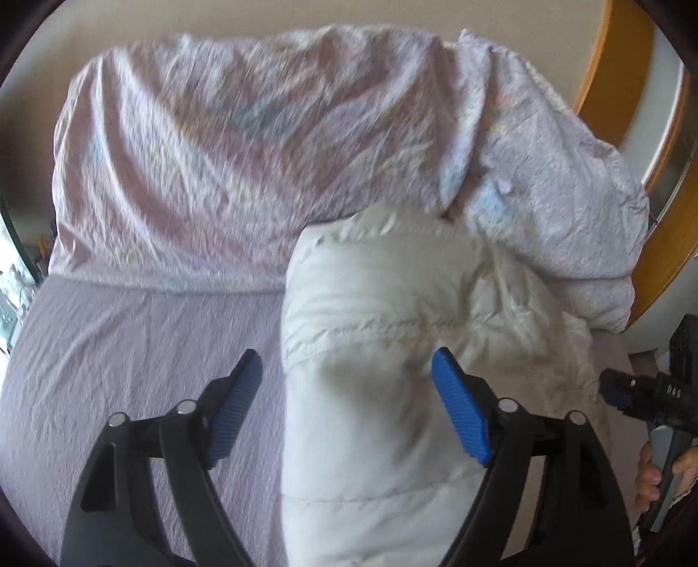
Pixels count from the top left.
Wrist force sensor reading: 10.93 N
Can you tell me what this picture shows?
A two-armed gripper with blue-tinted tips is held over a bed with a pale padded item spread on it, while a hand holds a black device at the right edge.
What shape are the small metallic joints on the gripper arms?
Round
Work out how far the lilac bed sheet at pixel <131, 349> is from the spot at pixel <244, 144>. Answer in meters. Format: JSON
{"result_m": 0.226}
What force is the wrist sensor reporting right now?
The wrist force sensor reads 10.93 N.
